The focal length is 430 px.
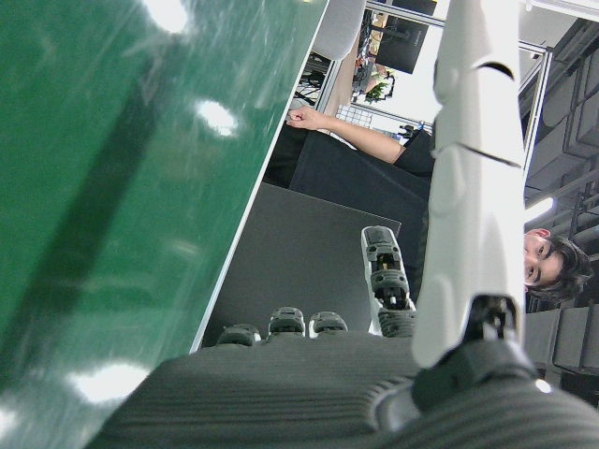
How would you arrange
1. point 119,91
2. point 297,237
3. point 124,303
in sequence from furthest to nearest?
1. point 297,237
2. point 124,303
3. point 119,91

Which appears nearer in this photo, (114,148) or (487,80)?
(487,80)

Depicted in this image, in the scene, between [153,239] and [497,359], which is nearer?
[497,359]

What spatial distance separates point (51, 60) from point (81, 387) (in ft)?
0.347

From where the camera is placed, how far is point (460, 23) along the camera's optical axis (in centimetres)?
8.8

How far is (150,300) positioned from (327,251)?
0.409 metres

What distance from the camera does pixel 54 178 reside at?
0.097m

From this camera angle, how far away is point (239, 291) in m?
0.611

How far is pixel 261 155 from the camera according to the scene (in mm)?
299

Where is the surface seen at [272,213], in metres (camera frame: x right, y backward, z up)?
(-0.038, -0.595, 0.019)

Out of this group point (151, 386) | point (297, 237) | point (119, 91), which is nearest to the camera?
point (151, 386)

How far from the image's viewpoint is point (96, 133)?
0.352ft

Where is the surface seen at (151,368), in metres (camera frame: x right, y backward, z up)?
(-0.072, -0.208, -0.068)

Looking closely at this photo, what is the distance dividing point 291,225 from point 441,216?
51.0 centimetres

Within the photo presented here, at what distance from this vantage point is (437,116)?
3.47 inches

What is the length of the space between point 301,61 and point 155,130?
217 millimetres

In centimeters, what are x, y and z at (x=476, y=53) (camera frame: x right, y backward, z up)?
(3.4, -8.4, 3.4)

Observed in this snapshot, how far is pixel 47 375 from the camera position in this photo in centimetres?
12.0

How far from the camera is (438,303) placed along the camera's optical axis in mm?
76

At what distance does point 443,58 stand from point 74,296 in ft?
0.368

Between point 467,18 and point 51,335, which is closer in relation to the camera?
point 467,18

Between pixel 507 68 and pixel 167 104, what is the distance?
0.100m

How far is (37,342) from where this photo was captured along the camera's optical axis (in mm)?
111
